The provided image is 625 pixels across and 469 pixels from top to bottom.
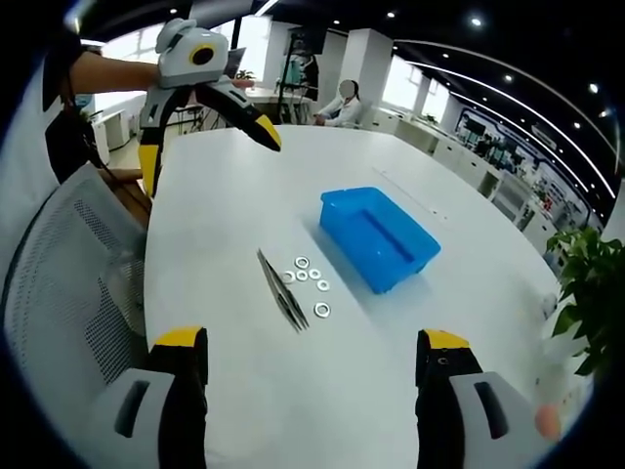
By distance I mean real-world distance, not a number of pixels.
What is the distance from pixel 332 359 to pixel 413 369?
9.8 centimetres

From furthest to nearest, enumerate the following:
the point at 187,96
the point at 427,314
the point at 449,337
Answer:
the point at 427,314, the point at 187,96, the point at 449,337

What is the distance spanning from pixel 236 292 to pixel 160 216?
0.685 feet

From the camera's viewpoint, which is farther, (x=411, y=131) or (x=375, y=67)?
(x=375, y=67)

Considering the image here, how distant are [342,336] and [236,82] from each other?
1.116 ft

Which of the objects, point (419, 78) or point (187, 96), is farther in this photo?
point (419, 78)

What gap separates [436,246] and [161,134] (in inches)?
14.46

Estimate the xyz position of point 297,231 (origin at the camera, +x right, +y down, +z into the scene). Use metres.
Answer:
(-0.025, -0.012, 0.313)

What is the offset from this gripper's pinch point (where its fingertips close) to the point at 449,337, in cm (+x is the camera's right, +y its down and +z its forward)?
(7.0, -0.8, -4.0)

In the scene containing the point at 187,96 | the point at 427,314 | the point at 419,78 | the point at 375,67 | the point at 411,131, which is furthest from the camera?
the point at 419,78

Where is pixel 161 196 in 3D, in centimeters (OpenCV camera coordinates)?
(-29.8, -8.2, 31.8)

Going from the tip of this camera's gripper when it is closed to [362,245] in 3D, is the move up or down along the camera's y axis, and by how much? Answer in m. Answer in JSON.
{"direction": "up", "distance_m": 0.053}

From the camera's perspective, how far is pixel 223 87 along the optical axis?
17.8 cm

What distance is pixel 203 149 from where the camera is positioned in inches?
19.92

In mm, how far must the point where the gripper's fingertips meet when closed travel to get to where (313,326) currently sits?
89

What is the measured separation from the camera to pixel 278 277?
24.6 cm

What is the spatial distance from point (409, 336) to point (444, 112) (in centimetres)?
688.3

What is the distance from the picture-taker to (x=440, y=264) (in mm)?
317

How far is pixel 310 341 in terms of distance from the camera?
19.4 cm

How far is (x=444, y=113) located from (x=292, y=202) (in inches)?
266.22

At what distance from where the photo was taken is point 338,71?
3.444 m

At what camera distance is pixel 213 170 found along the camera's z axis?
1.357 feet

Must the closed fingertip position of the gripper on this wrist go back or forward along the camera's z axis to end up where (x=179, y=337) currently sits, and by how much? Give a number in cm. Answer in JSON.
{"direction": "back", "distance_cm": 4.3}

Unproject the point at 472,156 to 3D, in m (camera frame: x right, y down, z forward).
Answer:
(1.879, -0.972, 1.766)

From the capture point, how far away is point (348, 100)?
6.351 feet

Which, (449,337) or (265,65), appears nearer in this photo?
(449,337)

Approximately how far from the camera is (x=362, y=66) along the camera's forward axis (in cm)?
293.3
